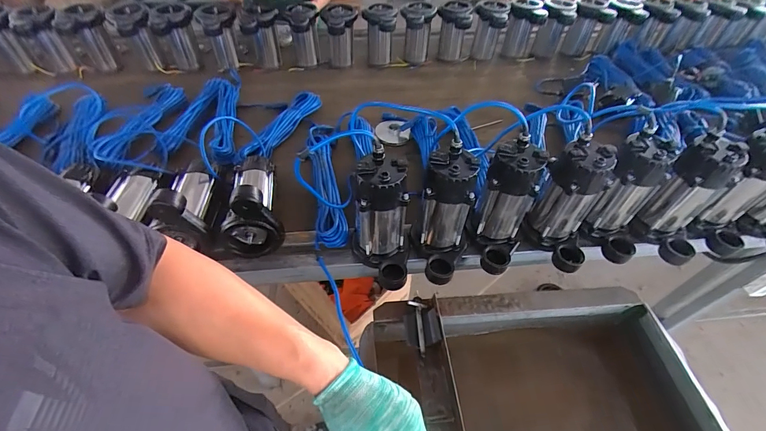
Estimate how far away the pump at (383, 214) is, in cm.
65.5
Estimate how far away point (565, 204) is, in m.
0.642
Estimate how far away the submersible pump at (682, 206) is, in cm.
71.0
